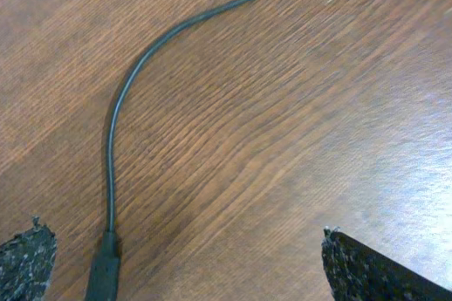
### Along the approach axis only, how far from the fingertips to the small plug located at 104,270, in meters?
0.03 meters.

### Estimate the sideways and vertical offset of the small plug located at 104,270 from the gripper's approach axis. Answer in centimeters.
5 centimeters left and 5 centimeters down.

